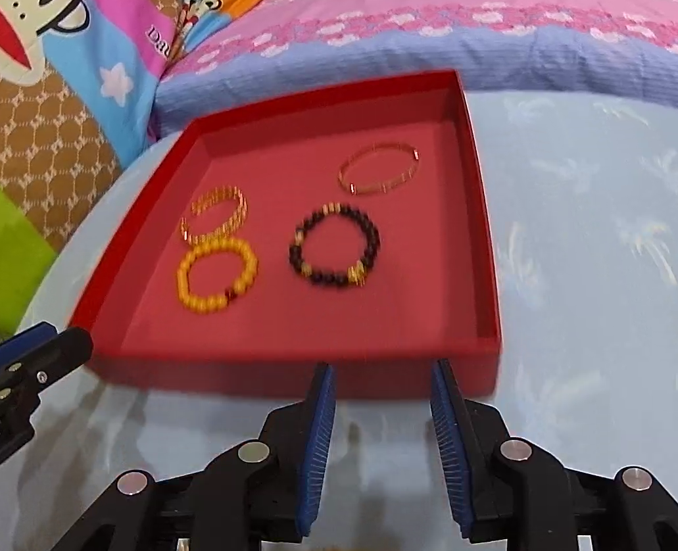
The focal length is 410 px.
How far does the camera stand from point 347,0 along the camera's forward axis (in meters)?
0.547

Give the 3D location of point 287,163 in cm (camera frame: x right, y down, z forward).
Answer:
(-4.5, -9.4, 33.4)

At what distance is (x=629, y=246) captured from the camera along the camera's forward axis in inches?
7.63

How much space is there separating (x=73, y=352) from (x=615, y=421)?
253 millimetres

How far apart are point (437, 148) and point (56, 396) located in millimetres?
352

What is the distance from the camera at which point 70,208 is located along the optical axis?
15.24 inches

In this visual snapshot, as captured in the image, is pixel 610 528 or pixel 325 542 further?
pixel 325 542

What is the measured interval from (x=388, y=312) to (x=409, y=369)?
6.7 centimetres

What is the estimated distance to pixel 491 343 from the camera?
5.24 inches

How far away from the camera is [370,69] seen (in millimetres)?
395

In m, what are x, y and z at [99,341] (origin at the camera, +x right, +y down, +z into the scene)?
(-0.160, 0.043, 0.235)

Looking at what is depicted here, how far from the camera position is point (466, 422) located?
0.088 meters

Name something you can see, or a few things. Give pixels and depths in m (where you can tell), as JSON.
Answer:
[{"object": "round table", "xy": [642, 293], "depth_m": 0.175}, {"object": "thin gold bangle", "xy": [379, 168]}, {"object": "red tray", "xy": [287, 365], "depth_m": 0.160}]

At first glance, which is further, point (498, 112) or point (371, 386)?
point (498, 112)

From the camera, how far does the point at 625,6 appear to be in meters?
0.375

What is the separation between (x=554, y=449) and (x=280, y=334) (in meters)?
0.154

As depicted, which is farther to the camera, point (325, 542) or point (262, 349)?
point (262, 349)

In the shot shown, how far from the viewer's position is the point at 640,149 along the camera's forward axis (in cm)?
23.8
